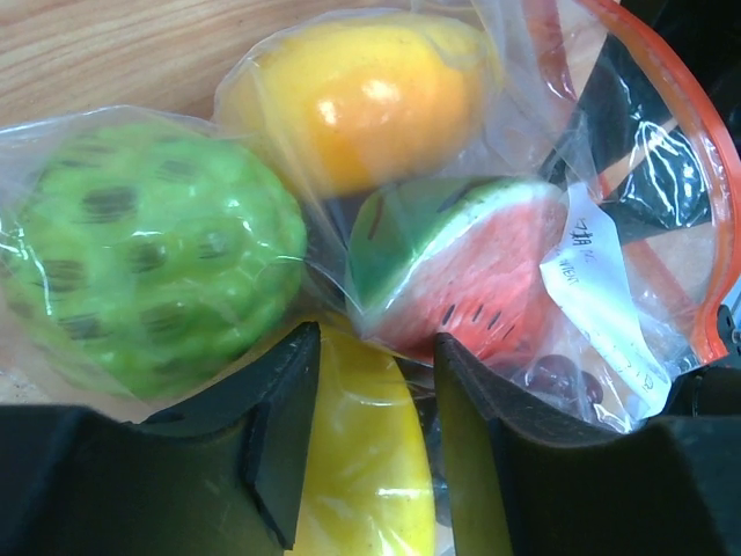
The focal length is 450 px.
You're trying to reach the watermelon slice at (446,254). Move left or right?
Right

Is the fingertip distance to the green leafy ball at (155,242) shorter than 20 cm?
Yes

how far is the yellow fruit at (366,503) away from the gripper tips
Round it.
2 in

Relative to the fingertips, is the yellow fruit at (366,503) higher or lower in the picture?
Lower

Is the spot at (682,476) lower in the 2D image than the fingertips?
Yes

